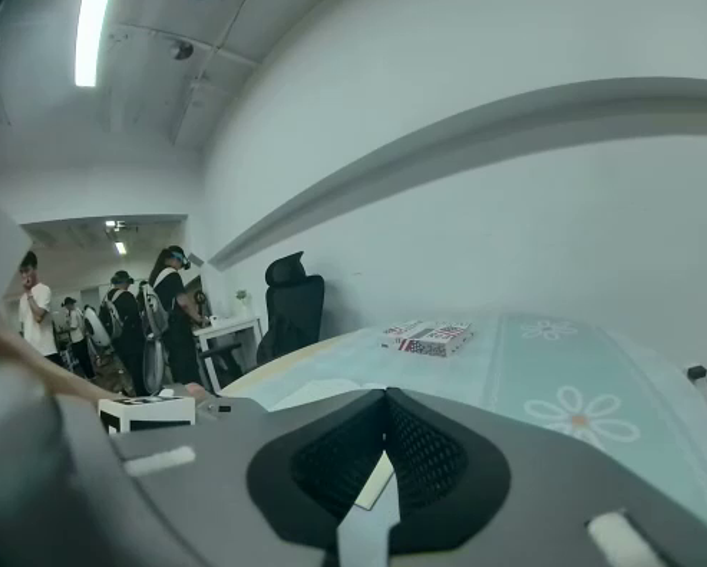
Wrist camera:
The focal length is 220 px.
- Compute the depth of the spot at pixel <452, 151> in camera coordinates.
- About 761 mm.
- Compute the depth of the spot at pixel <245, 269> in camera coordinates.
- About 2102 mm.
- Compute the depth of the spot at pixel <532, 378> in camera coordinates.
- About 281 mm.
- Compute the depth of the spot at pixel <585, 346> in camera coordinates.
- About 292 mm.
- Compute the depth of the spot at pixel <320, 174> in camera coordinates.
- About 1046 mm.
- Compute the depth of the spot at pixel <382, 227> in camera coordinates.
- About 1036 mm.
- camera to the spot at pixel <565, 302> distance pls
- About 553 mm.
- I want to know how far the spot at pixel <382, 227> is from the spot at pixel <585, 346>.
- About 919 mm.
